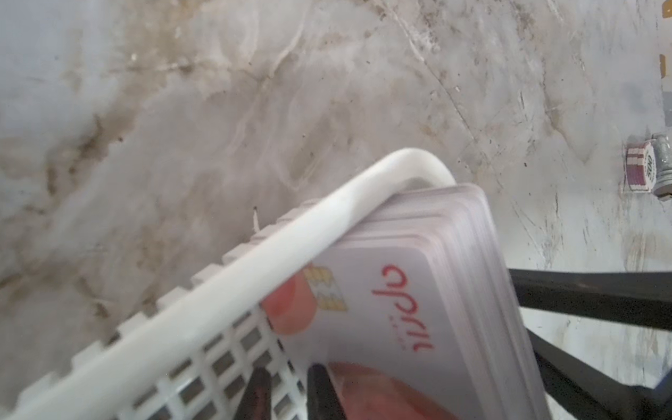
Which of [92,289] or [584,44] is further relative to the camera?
[584,44]

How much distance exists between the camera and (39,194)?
0.230 ft

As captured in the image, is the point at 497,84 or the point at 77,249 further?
the point at 497,84

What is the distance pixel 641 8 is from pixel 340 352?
451 millimetres

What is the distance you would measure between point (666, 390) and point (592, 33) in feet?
0.853

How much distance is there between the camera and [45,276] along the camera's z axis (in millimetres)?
71

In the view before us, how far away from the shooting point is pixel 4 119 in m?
0.066

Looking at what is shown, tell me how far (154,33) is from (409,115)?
10.1 centimetres

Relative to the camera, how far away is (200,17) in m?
0.092

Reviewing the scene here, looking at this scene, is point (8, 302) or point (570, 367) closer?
point (8, 302)

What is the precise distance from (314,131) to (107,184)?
6.5 cm

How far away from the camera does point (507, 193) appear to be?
20.2 centimetres

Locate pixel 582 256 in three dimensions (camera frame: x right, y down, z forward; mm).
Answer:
(161, 27, 266)

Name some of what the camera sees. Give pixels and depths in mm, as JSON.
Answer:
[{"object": "nearby basket", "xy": [337, 204], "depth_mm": 69}, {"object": "cards", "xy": [421, 309], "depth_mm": 71}]

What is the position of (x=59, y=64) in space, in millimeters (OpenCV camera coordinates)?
(-63, -31, 72)

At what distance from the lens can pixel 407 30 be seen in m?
0.150

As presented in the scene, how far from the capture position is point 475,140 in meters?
0.183

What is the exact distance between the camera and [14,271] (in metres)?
0.068
